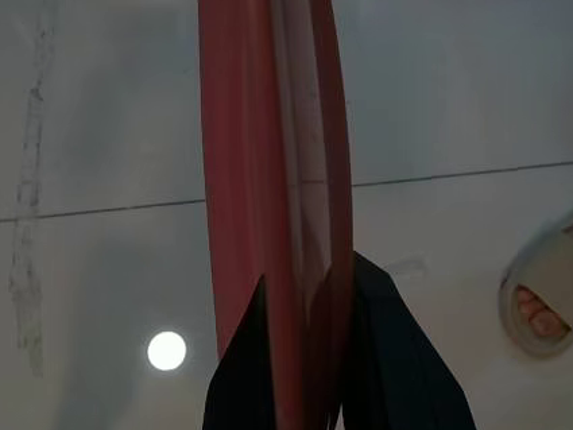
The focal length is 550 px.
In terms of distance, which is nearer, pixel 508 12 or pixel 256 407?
pixel 256 407

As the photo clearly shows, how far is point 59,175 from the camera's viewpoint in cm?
81.8

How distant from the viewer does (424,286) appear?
752 millimetres

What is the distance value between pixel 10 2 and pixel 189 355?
711 mm

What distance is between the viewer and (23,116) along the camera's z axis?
2.820 ft

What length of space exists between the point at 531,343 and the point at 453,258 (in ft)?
0.461

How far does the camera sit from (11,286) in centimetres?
75.1

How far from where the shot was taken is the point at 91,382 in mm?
700

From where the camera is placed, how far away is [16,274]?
75.8 centimetres

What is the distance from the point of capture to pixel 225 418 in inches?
2.69

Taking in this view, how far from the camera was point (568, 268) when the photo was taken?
2.327 feet

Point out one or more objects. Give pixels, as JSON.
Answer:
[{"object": "red plate", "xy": [267, 113]}]

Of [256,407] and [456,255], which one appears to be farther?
[456,255]

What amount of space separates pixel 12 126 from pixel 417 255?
0.650m

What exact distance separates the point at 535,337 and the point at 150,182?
56.1 cm

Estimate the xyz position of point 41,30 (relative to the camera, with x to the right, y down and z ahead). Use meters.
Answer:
(-0.423, -0.318, 0.924)

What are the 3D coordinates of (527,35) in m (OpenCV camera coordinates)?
(0.395, -0.294, 0.916)
